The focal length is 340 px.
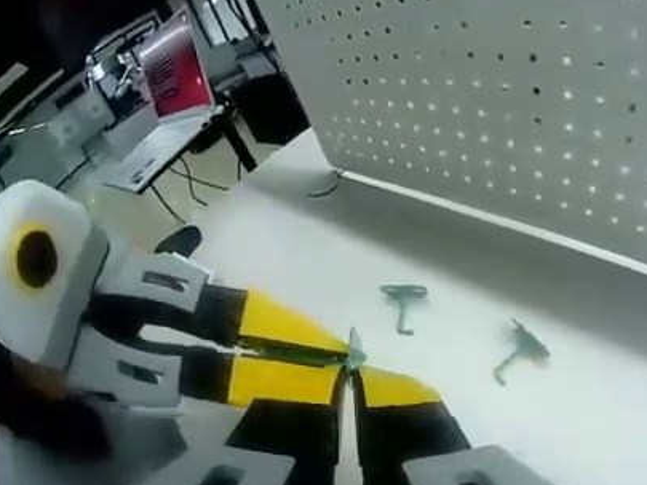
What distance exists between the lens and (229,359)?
0.418ft

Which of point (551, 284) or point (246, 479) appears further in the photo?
point (551, 284)

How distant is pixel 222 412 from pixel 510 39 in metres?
0.398

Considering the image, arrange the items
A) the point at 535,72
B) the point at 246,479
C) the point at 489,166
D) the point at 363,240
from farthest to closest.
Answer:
the point at 363,240 → the point at 489,166 → the point at 535,72 → the point at 246,479

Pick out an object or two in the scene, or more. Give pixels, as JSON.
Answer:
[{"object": "smooth white table", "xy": [644, 453]}]

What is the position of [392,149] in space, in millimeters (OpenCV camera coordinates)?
(78, -106, 369)

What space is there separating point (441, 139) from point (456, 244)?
0.352 ft

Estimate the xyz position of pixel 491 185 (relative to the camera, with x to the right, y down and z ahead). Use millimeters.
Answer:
(161, -52, 293)

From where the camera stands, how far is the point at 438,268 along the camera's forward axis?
31.5cm

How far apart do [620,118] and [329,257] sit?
32.0 cm

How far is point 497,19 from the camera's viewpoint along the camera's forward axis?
0.172m

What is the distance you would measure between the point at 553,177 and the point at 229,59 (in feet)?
14.259

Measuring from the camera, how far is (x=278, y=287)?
383mm

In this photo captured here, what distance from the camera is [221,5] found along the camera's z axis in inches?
167.08

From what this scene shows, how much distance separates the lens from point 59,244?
0.370ft

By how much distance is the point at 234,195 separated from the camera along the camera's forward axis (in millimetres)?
598

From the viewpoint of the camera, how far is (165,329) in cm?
40.4
